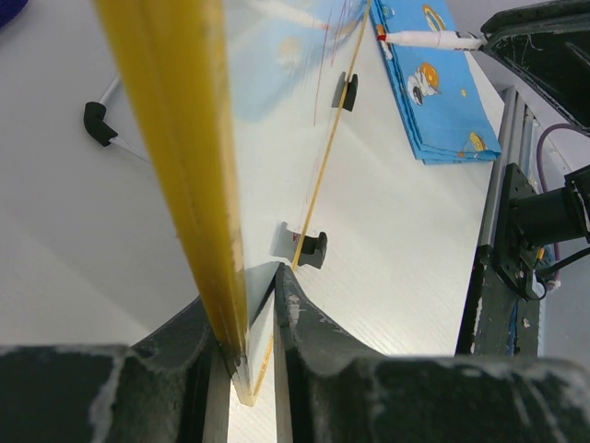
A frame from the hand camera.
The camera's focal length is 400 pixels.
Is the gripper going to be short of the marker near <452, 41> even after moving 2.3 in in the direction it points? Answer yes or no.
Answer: Yes.
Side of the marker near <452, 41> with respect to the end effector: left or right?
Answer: Right.
